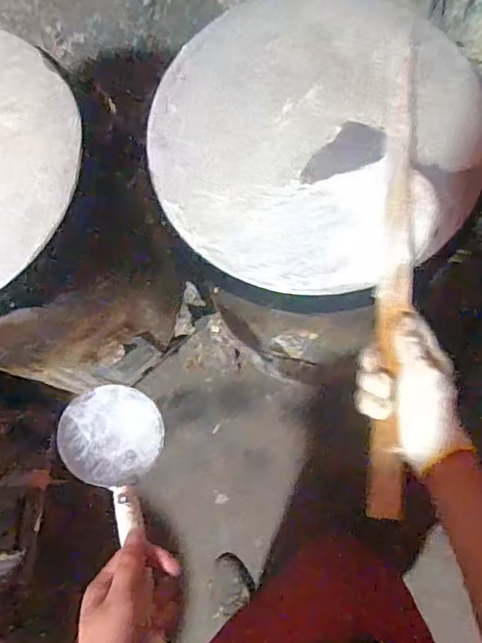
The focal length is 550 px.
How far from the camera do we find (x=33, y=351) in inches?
32.03

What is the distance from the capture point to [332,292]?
569 millimetres

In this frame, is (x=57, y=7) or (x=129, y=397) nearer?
(x=129, y=397)

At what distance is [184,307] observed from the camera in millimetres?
1074

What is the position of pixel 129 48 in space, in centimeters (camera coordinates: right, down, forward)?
(-25.3, -62.7, 135.5)

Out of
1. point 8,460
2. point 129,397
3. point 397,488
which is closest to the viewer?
point 397,488

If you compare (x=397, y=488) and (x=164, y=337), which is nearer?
(x=397, y=488)

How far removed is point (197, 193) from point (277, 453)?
33.77 inches

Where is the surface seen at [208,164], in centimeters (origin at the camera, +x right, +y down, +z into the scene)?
(-3.5, -17.3, 63.5)

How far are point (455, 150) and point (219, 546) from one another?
1046mm

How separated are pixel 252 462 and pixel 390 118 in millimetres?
940

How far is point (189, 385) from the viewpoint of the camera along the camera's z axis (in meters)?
1.373

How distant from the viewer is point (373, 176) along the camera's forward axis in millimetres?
584

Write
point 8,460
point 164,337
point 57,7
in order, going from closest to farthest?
1. point 8,460
2. point 164,337
3. point 57,7

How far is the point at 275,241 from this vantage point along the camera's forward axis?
0.601m

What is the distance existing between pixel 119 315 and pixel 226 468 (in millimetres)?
606

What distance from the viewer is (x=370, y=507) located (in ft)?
1.516

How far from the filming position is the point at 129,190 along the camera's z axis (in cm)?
82.2

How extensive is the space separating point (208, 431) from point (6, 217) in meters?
0.824

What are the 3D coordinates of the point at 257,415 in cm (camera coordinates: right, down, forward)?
(4.3, 23.7, 134.9)

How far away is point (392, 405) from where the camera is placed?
1.561ft

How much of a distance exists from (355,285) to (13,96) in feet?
1.477

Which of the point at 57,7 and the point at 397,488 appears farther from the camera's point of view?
the point at 57,7
